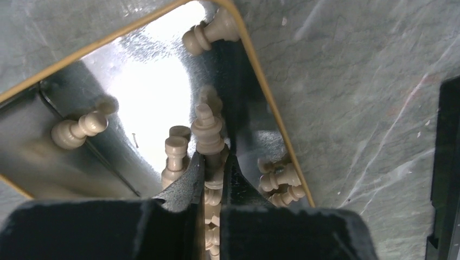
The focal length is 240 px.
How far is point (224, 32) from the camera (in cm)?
10.0
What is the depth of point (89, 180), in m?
0.139
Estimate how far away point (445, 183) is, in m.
0.162
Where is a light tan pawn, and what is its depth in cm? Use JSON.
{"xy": [71, 131], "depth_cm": 12.5}
